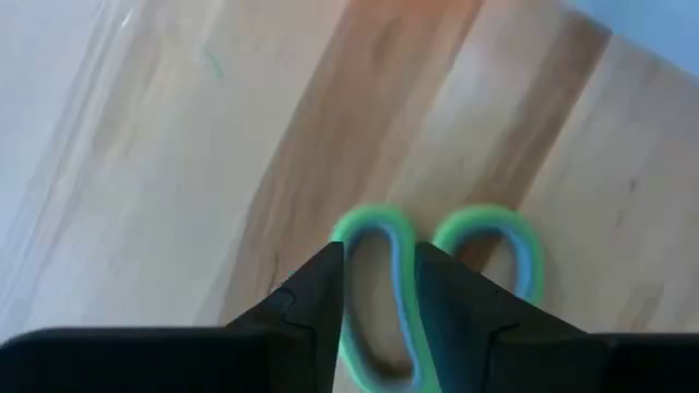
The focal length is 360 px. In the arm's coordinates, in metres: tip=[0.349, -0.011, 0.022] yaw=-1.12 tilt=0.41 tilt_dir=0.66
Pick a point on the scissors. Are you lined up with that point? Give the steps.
Scissors: pixel (405, 277)
Going straight down, the gripper lands at: (384, 256)
Gap right in the picture ~ 0.007 m
Gap up in the picture ~ -0.007 m
Picture right, in the arm's axes = (cos(yaw), sin(yaw)) = (cos(-1.12), sin(-1.12)) = (0.436, -0.900)
Picture up, in the arm's axes = (-sin(yaw), cos(yaw)) = (0.900, 0.436)
Move = gap right * picture right + gap up * picture up = 0.007 * (0.436, -0.900) + (-0.007) * (0.900, 0.436) = (-0.003, -0.009) m
New position = tip + move = (0.349, -0.011) + (-0.003, -0.009) = (0.346, -0.020) m
Distance to move = sqrt((-0.003)**2 + (-0.009)**2) = 0.009 m
Lined up (within 0.02 m)? 0.009 < 0.02, so yes
